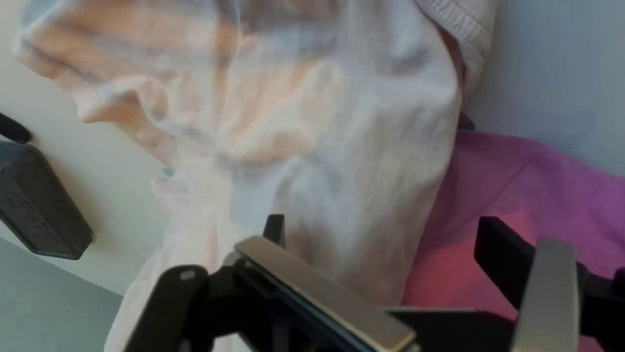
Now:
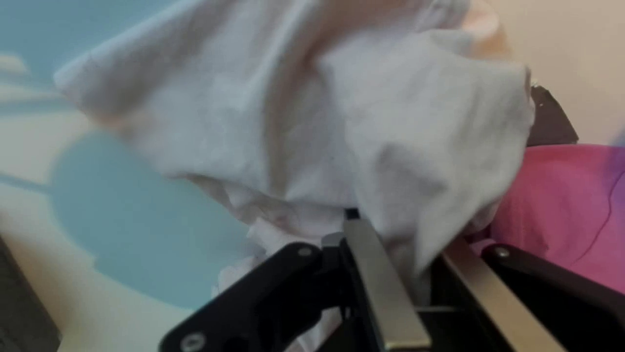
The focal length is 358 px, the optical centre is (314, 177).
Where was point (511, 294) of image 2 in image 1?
on the gripper
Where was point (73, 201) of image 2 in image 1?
[79, 131]
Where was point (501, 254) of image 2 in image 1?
on the gripper
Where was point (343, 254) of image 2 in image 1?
on the gripper
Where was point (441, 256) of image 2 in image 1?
on the gripper
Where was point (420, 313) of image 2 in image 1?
on the gripper
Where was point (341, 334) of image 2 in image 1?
on the gripper
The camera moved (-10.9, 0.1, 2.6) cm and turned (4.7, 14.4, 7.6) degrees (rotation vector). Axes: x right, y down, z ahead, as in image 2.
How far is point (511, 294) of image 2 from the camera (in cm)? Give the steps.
Same point in image 1: it moves with the camera, so can't triangulate
Estimated depth ≈ 9.2 cm
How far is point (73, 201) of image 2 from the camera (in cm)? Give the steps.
Same point in image 1: (79, 131)
Lens distortion: small
Corrected for the turn = (79, 131) rotated by (-4.7, -14.4, -7.6) degrees = (-81, 199)
Shift in x = -81 − 73 = -154 px
Pixels from centre = -81 − 314 = -395 px
Depth = (focal length × move right − pixels from centre × move ahead) ÷ shift = (358 × (-10.9) − (-395) × 2.6) ÷ (-154) = (-3902.2 − (-1027)) ÷ (-154) = -2875.2 ÷ (-154) = 18.7 cm
